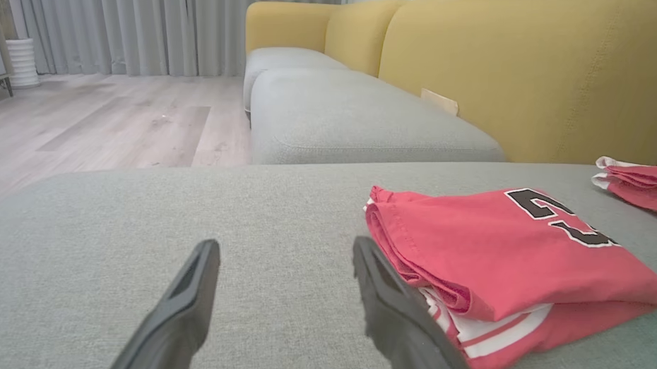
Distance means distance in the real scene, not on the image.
Q1. Say how far the spot at [185, 135] is from the spot at [10, 92]. No need to be exact. Spell it out.
A1. one hundred seventy-six centimetres

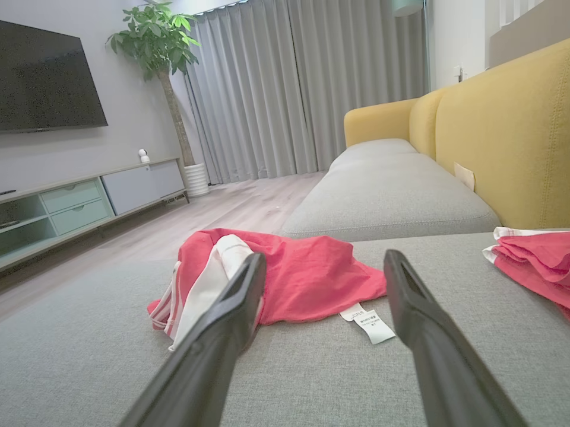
Q2. Say how far the spot at [112, 35] is from the spot at [229, 99]. No need to be exact. Spell it out.
A2. one hundred thirty-eight centimetres

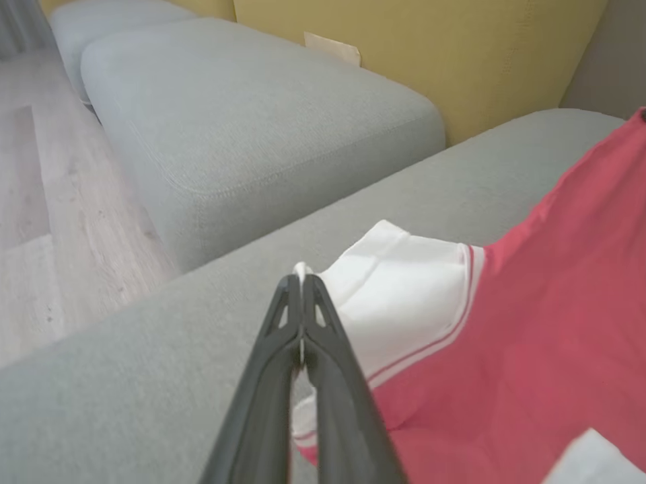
Q3. Say how far the spot at [348, 146] is from the spot at [175, 178]. No need to be exact. Spell it out.
A3. twenty-eight centimetres

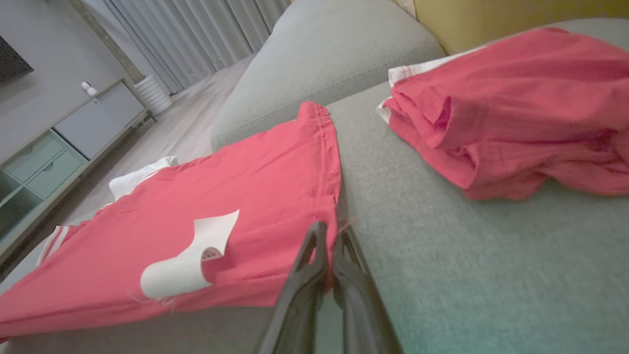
Q4. Say how far the spot at [492, 256] is from the spot at [264, 25]. No need to be exact. Spell it out.
A4. three hundred ninety centimetres

